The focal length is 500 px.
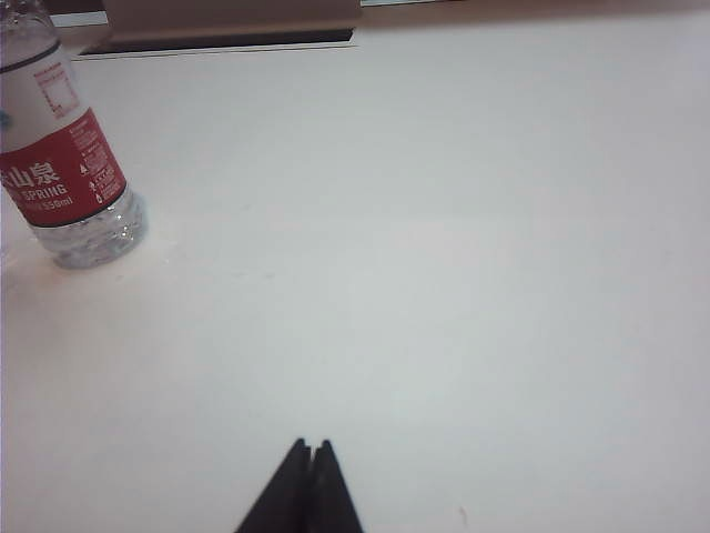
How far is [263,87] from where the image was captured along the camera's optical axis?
53.2 cm

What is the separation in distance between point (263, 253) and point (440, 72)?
30.3 cm

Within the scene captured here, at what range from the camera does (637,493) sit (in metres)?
0.190

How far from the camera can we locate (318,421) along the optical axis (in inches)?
8.91

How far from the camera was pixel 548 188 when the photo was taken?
13.47 inches

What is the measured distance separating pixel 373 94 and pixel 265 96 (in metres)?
0.112

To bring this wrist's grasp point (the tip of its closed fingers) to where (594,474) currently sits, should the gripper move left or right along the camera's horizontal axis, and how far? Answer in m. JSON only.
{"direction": "right", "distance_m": 0.099}

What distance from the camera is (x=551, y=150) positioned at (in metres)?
0.378

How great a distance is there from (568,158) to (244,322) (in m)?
0.257

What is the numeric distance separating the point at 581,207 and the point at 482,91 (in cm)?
19.4

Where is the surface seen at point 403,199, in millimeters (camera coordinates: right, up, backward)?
(29, 46, -351)

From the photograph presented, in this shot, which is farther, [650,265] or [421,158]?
[421,158]

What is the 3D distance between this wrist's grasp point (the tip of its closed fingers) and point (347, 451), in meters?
0.126

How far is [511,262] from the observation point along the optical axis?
0.291 m

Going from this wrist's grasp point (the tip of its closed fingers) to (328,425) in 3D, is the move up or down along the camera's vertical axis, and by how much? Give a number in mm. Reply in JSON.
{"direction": "down", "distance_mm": 34}

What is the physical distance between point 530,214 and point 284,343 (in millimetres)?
175

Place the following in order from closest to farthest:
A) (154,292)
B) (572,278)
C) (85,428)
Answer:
(85,428) → (572,278) → (154,292)

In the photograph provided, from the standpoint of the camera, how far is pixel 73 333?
0.932 feet

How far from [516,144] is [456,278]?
0.521 ft

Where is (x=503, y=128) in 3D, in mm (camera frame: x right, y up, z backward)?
(115, 111, -411)

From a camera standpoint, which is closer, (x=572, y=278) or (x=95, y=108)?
(x=572, y=278)

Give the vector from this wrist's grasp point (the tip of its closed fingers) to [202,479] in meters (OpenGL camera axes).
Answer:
(-0.057, -0.052, -0.116)

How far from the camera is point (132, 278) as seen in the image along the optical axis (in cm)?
31.6

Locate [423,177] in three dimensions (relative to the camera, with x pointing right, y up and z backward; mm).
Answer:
(45, 64, -369)

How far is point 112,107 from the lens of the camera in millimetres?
535

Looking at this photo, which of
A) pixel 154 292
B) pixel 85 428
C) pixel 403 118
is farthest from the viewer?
pixel 403 118

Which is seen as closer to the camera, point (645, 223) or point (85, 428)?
point (85, 428)
